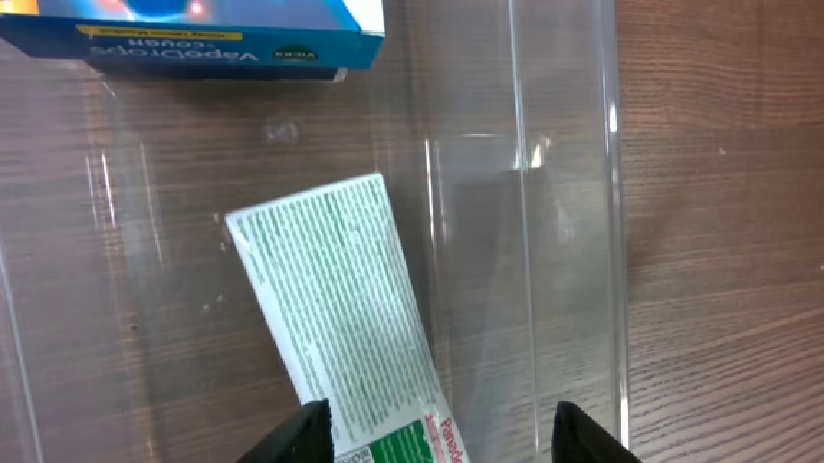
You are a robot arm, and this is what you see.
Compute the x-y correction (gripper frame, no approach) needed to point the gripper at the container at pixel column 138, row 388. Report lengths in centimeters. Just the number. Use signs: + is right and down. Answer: -11, 4
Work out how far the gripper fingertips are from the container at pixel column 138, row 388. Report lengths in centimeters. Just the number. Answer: 12
